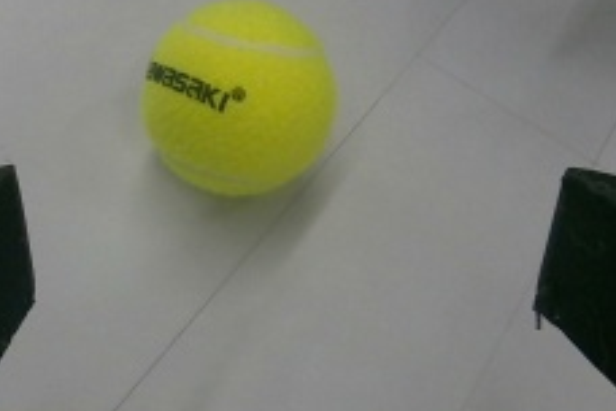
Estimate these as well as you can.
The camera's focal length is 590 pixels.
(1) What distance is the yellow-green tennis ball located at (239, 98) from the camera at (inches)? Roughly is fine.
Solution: 7 inches or so.
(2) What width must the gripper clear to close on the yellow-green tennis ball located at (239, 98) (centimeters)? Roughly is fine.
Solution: Close to 6 centimeters.
